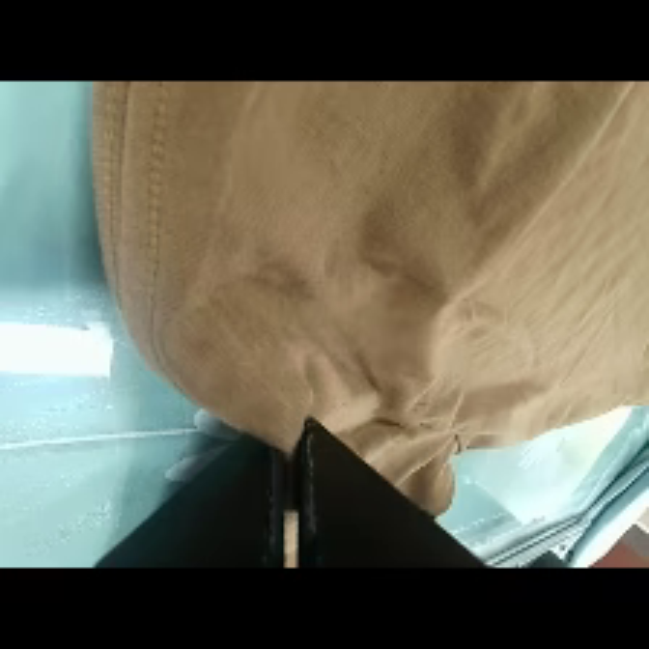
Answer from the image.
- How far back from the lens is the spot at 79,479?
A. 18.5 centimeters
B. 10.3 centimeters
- A.
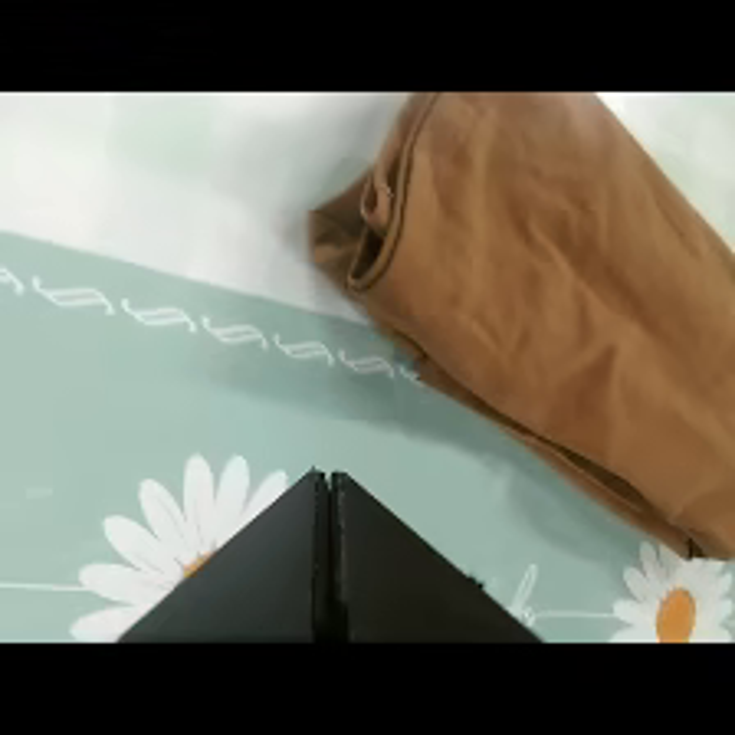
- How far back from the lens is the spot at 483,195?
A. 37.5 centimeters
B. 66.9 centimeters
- A.
